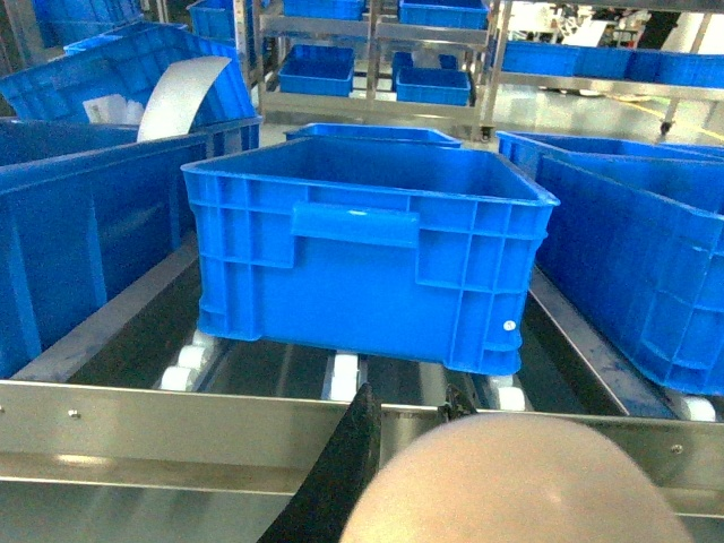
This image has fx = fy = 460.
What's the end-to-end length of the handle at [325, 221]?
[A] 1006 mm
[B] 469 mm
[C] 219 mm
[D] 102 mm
D
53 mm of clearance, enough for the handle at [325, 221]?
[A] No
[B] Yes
B
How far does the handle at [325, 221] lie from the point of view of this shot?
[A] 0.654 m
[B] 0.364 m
B
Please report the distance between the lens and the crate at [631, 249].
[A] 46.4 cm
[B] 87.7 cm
A
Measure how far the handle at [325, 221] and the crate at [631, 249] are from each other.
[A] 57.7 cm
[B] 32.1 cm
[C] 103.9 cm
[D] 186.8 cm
B
